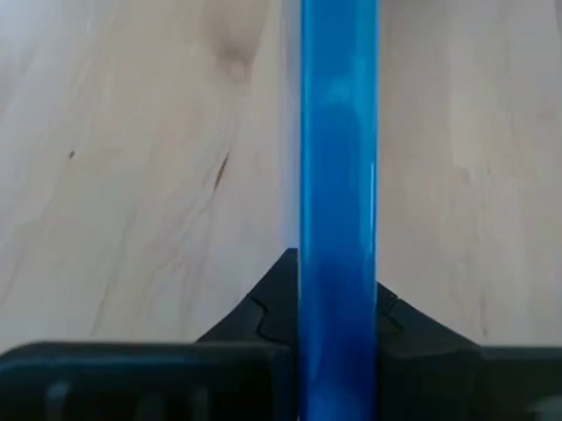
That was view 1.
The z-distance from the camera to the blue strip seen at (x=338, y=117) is 54 mm.
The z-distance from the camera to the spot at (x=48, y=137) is 199 mm.
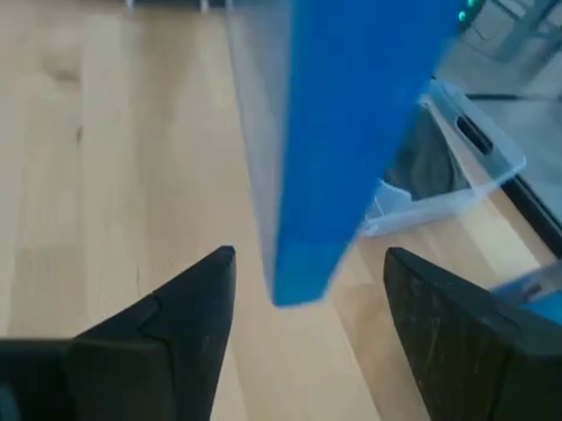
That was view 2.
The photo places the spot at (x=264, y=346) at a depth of 276 mm.
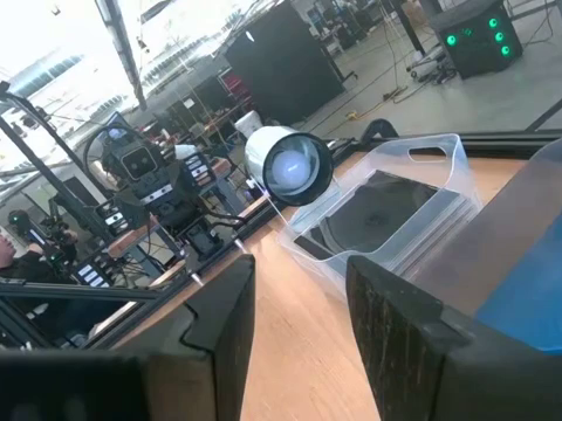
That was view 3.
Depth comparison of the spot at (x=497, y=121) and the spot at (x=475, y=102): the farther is the spot at (x=475, y=102).
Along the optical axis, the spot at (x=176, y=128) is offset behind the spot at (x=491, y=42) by 1289 mm.
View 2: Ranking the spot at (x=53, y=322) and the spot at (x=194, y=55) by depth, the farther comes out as the spot at (x=194, y=55).
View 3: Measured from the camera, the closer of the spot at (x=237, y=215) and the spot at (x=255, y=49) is the spot at (x=237, y=215).
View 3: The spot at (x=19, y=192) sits 3710 mm from the camera.
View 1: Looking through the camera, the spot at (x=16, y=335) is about 166 mm away.
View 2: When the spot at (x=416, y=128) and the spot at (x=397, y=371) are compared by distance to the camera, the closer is the spot at (x=397, y=371).
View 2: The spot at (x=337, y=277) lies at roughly 334 mm from the camera.
